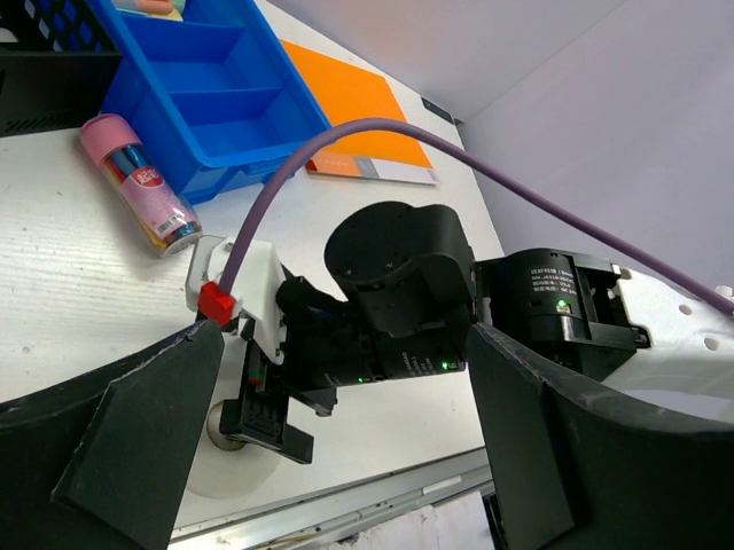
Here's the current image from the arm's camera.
**Question:** Let me know how far beyond the point at (585,474) the point at (563,329) sits along the viewing direction. (in centimetres)
**Answer:** about 16.6 centimetres

**Question:** What's the camera depth reading for the pink cylindrical tube near (140,183), in centimetres?
**Answer:** about 36.9 centimetres

**Question:** If you measured from the camera, how much farther would the point at (603,213) be than the point at (344,526), in centimetres?
**Answer:** about 42.6 centimetres

**Question:** Is the point at (184,207) in excess of 30 centimetres from the lens?
**Answer:** yes

**Question:** Say the depth of the point at (55,142). (in centimetres)
**Answer:** about 37.6 centimetres

**Question:** How far into the scene is the point at (478,276), counting from the camera, in centimetres?
**Answer:** about 28.2 centimetres

